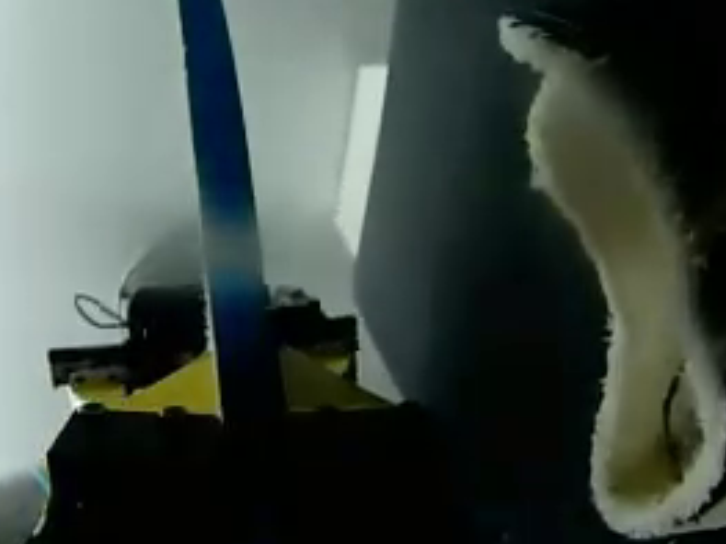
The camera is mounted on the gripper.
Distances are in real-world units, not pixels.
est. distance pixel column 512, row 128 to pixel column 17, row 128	139.3 centimeters
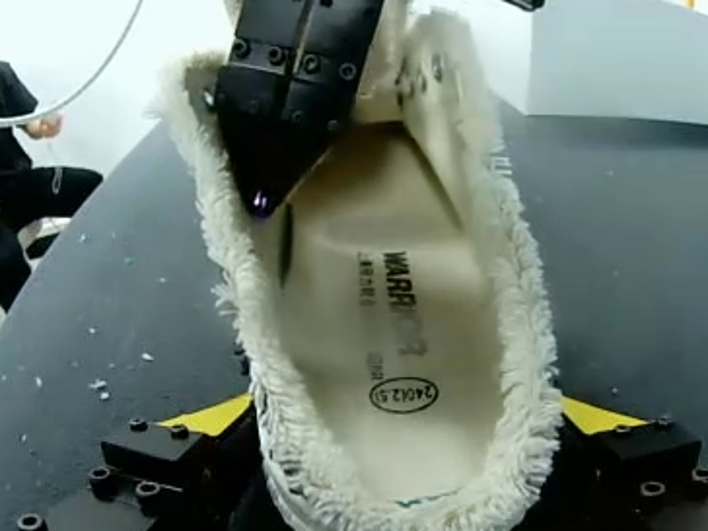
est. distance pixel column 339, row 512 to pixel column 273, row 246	9.3 centimeters
